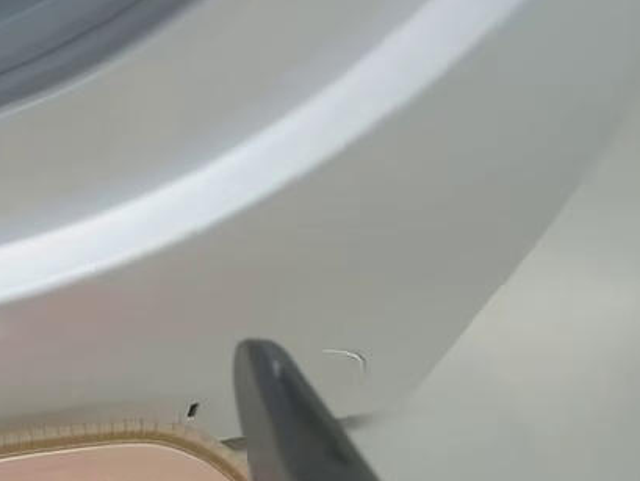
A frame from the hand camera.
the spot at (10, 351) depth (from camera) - 11.0 inches.
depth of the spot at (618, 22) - 10.2 inches.
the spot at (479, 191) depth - 12.5 inches.
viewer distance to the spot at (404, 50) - 9.6 inches.
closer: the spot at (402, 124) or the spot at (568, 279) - The spot at (402, 124).
